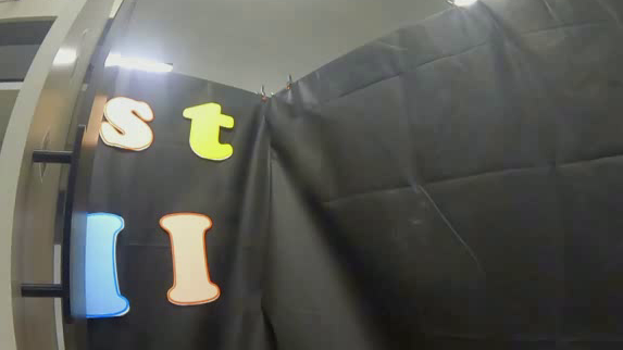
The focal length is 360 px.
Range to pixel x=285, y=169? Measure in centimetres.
~124.1cm.
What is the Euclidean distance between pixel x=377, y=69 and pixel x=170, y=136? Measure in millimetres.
~724mm.
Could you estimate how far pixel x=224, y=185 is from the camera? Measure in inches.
~47.5in.
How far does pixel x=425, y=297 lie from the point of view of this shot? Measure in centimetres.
~72.0cm.
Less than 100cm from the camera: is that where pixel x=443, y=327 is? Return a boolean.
True
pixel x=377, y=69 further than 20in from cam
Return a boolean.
True
